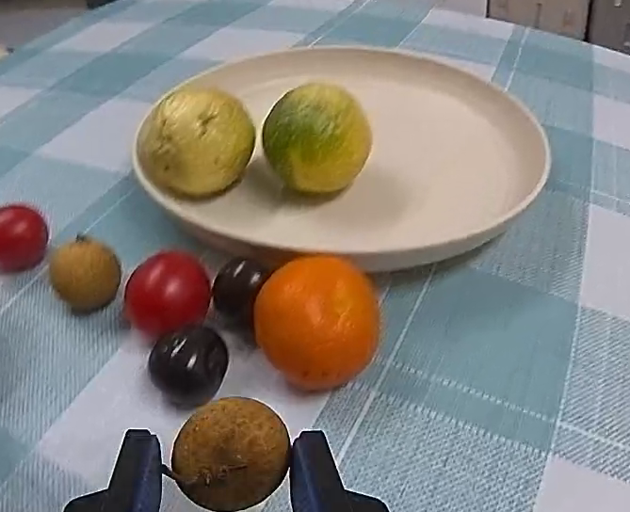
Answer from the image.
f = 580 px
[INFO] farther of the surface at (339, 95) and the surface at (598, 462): surface at (339, 95)
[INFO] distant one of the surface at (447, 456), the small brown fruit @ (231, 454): surface at (447, 456)
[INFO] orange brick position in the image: Not found.
